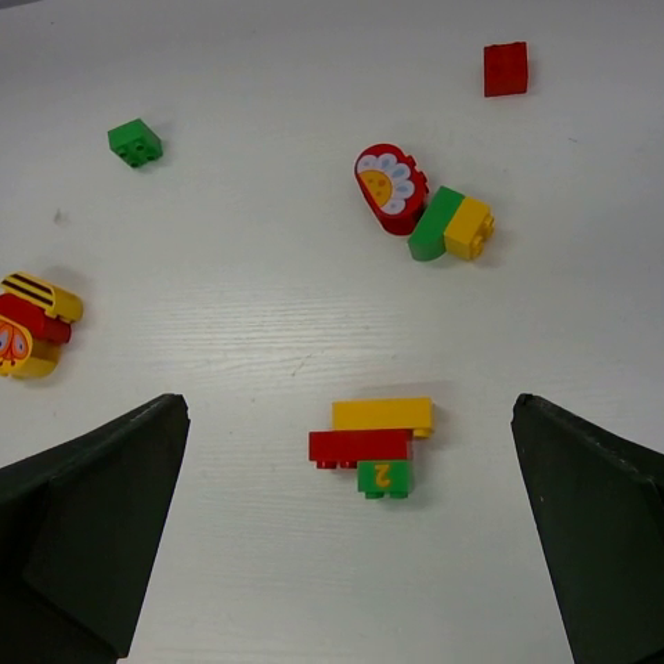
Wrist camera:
Does steering the gripper right carry it toward the yellow brick at (374, 414)?
Answer:
yes
To reach the small green brick at (134, 141), does the yellow brick at (374, 414) need to go left or right, judging by the image?
Answer:
left
To land on the yellow brick at (374, 414), should the small green brick at (134, 141) move up or down on screen?
Answer:
down
